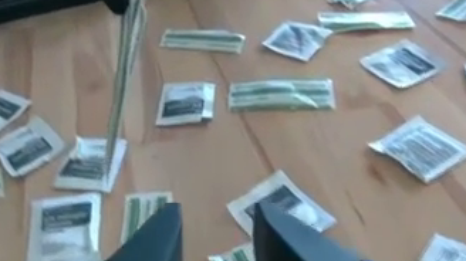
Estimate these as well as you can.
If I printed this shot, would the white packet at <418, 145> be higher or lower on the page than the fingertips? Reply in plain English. The white packet at <418, 145> is higher in the shot.
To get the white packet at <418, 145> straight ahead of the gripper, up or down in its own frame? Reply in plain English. In the end effector's frame, the vertical direction toward the white packet at <418, 145> is down.
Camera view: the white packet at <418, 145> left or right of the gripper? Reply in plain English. Compared with the jaws, the white packet at <418, 145> is off to the right.
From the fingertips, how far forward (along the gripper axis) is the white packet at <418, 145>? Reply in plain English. For the fingertips to be even with the white packet at <418, 145>, the arm must advance 228 millimeters.
